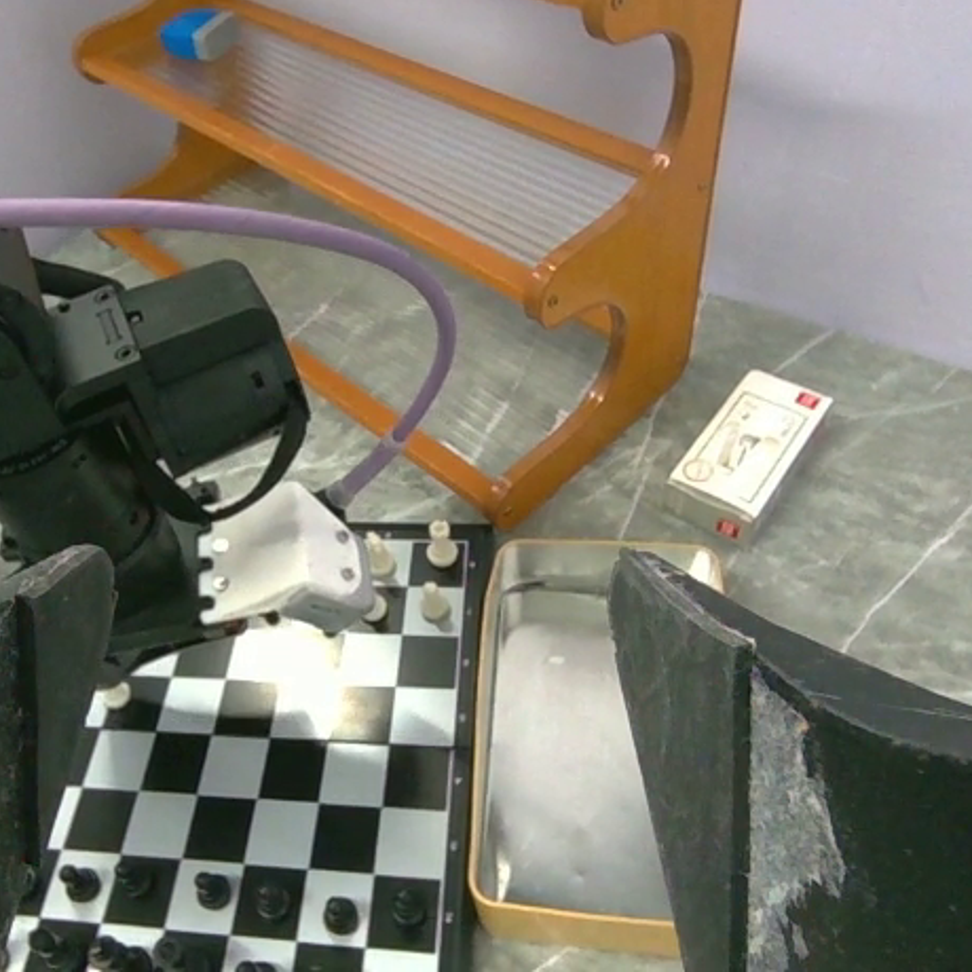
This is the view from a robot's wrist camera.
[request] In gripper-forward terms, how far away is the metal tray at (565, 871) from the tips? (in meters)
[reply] 0.047 meters.
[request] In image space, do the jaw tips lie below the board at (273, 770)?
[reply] No.
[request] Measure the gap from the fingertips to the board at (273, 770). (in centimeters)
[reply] 35.0 centimeters.
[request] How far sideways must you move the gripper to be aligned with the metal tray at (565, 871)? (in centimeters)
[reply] Right: 8.6 centimeters.
